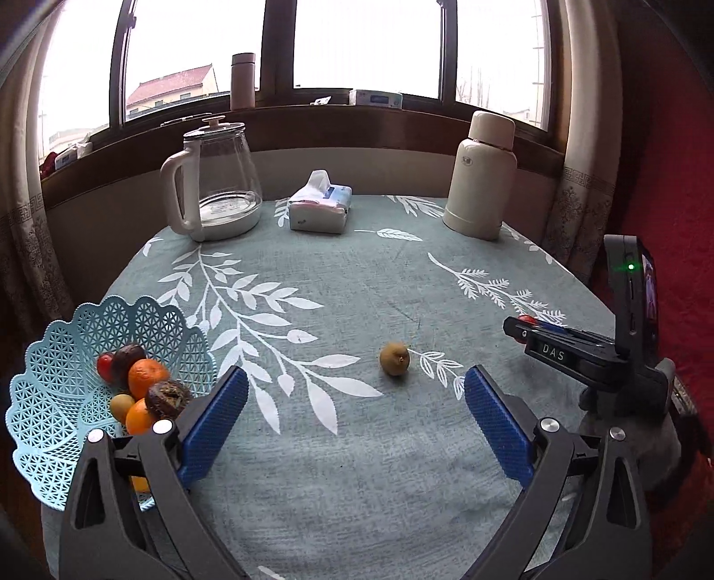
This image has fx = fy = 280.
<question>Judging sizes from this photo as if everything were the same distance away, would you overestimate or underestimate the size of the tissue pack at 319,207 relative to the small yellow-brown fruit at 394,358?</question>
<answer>underestimate</answer>
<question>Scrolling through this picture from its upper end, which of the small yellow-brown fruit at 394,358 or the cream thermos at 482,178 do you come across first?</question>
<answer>the cream thermos</answer>
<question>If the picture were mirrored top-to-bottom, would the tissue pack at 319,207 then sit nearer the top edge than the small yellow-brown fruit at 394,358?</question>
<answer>no</answer>
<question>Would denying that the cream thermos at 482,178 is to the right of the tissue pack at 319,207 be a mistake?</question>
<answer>yes</answer>
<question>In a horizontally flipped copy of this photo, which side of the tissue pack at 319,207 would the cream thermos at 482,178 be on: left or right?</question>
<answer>left</answer>
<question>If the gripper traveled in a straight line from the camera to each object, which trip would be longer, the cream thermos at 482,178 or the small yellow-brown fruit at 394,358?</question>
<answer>the cream thermos</answer>
